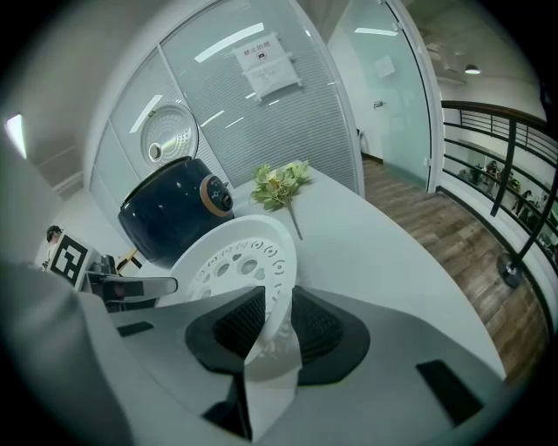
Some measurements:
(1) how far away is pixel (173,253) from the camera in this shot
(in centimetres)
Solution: I'd estimate 23.3 cm.
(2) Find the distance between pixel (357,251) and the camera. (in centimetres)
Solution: Around 16.5 cm.
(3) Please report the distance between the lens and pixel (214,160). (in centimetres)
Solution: Estimated at 102.2 cm.
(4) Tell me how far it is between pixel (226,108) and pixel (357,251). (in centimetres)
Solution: Close to 120.4 cm.
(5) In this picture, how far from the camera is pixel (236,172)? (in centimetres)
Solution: About 108.7 cm from the camera.
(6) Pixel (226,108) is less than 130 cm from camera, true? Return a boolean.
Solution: True
